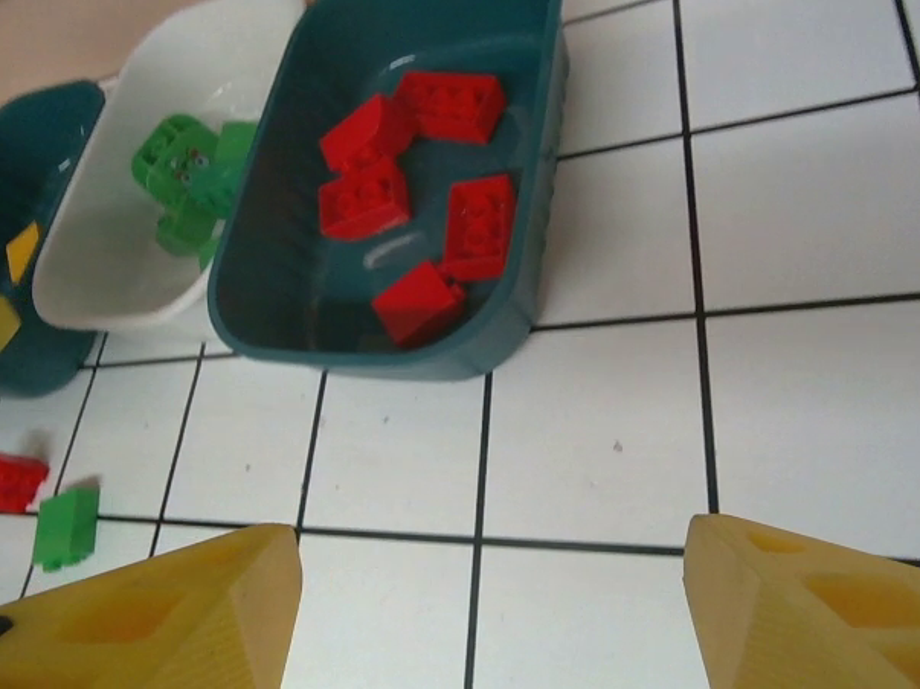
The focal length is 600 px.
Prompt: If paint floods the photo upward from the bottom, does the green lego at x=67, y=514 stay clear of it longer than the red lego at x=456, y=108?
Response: no

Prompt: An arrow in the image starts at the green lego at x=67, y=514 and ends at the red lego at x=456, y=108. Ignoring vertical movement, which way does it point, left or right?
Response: right

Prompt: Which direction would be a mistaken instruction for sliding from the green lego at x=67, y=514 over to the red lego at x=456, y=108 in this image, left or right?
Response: left

